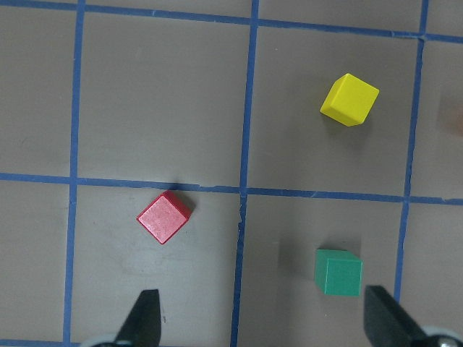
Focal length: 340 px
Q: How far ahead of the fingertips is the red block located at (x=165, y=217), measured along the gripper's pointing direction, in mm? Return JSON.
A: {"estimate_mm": 268}
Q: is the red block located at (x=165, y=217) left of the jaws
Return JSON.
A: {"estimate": true}
